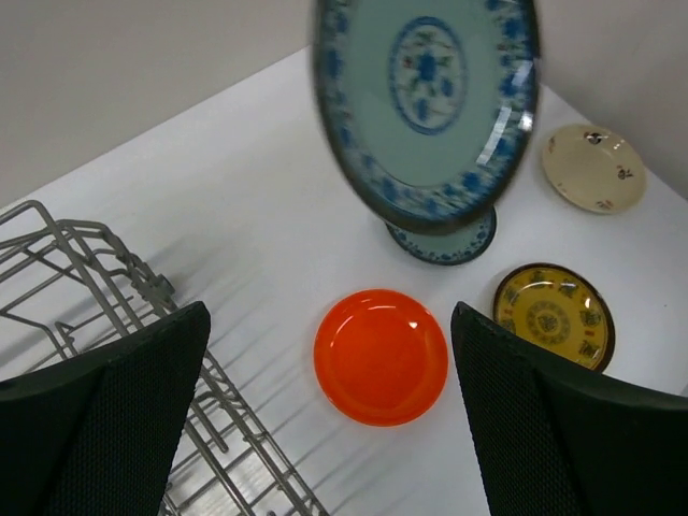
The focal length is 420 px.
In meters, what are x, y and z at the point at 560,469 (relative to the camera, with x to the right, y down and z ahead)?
(0.037, 0.036, 0.072)

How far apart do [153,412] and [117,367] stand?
2.1cm

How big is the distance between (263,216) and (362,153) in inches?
14.47

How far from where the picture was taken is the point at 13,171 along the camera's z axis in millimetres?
485

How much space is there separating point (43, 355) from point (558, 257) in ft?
2.04

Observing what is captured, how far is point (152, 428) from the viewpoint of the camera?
0.10 m

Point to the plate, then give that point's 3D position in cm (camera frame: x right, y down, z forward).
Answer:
[427, 102], at (4.1, -7.8, 20.7)

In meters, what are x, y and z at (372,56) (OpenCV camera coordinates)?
(0.012, -0.090, 0.184)

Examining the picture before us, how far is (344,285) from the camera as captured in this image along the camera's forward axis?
51.1cm

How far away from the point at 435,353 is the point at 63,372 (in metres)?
0.43

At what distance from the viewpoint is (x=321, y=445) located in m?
0.44

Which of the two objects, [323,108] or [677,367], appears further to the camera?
[677,367]

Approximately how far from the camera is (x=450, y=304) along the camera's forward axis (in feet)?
1.68

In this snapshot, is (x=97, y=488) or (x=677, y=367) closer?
(x=97, y=488)

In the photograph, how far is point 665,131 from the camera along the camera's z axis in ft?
1.97

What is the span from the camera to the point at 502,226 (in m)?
0.56

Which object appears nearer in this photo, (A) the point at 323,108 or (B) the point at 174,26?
(A) the point at 323,108

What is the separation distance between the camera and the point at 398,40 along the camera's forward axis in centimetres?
19.1
